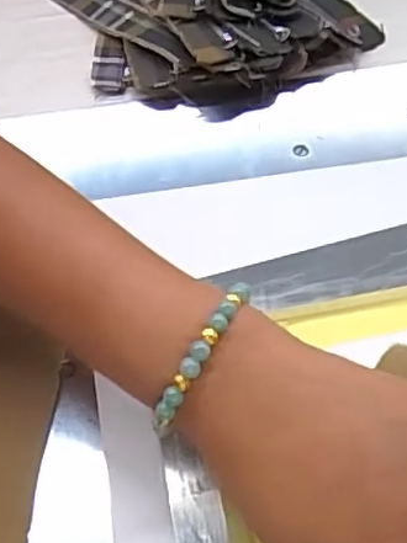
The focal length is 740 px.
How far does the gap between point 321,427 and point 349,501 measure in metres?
0.03

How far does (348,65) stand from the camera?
1.622 ft

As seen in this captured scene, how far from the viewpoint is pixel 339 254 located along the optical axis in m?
0.39

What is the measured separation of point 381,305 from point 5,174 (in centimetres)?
19.2

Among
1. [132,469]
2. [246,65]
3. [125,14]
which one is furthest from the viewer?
[125,14]

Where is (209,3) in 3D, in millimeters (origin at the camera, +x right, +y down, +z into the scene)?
(4, -180, 479)

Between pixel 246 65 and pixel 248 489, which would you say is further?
pixel 246 65

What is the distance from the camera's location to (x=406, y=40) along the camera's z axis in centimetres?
50.7

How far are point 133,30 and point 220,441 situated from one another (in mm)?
319

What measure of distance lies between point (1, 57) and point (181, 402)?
1.123ft

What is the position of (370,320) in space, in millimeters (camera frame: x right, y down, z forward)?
(82, 24, 367)

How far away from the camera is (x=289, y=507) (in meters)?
0.27

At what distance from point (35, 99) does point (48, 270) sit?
23.7cm

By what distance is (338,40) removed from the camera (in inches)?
18.98

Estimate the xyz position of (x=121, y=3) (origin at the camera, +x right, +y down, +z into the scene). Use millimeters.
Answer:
(-58, -191, 508)

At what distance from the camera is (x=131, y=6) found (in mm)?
505

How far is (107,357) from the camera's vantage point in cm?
29.1

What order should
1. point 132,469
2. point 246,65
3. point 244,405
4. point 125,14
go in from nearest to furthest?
point 244,405 → point 132,469 → point 246,65 → point 125,14

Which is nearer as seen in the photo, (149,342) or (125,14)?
(149,342)

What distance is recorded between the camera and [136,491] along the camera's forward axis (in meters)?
0.32

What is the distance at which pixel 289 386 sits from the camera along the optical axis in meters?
0.28

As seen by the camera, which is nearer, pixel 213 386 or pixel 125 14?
pixel 213 386

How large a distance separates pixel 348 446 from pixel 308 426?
0.050 feet
